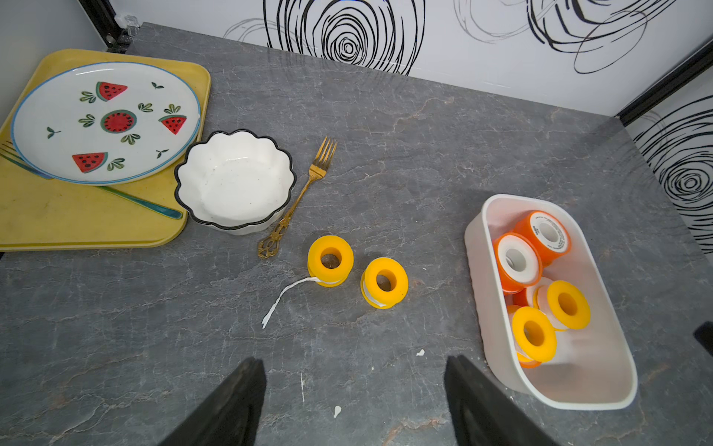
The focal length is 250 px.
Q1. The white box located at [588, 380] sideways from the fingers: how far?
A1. 30.0 cm to the right.

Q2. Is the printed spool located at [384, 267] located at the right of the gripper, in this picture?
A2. Yes.

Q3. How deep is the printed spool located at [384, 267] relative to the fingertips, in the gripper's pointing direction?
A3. 20.3 cm from the fingertips.

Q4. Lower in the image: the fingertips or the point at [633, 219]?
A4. The fingertips are lower in the image.

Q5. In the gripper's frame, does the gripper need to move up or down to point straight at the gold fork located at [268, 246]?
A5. To aim directly at the gold fork located at [268, 246], the end effector must shift, in its own frame, down.

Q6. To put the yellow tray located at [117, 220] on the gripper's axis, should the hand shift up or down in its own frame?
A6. To aim directly at the yellow tray located at [117, 220], the end effector must shift, in its own frame, down.

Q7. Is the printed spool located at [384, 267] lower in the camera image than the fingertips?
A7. No.

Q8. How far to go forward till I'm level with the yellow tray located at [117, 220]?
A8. The yellow tray located at [117, 220] is 21.0 cm ahead.

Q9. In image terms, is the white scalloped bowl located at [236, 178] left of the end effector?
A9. Yes.

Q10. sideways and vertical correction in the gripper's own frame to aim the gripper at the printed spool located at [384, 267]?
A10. The sideways and vertical offset from the gripper's axis to the printed spool located at [384, 267] is 4.0 cm to the right and 10.3 cm down.

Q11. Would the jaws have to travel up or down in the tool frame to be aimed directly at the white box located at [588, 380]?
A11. For pointing at the white box located at [588, 380], the required vertical shift in the gripper's frame is down.

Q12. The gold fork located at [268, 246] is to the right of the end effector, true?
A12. No.

